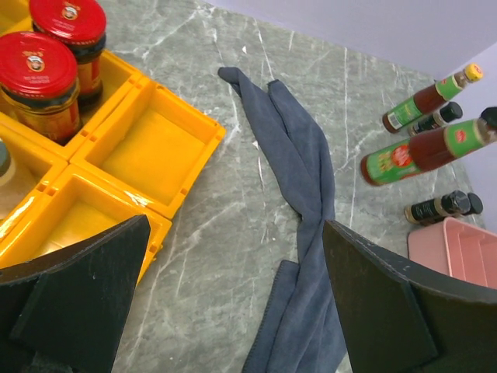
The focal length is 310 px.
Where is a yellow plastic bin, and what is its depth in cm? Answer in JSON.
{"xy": [152, 147], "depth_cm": 42.6}
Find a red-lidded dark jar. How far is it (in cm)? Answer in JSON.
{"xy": [39, 67], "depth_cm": 26.0}
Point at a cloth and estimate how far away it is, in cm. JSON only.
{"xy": [299, 338], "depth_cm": 40.8}
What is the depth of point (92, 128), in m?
0.323
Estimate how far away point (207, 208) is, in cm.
43.4
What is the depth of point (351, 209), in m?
0.550
